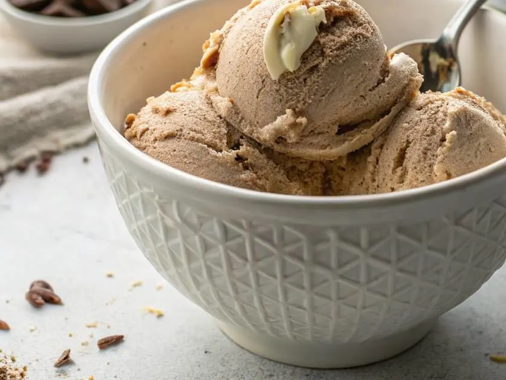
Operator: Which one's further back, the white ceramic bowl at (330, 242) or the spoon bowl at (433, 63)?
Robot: spoon bowl
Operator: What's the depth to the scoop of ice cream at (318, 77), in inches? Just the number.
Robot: 18
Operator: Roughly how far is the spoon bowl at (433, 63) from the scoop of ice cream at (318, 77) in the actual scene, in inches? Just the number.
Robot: 3
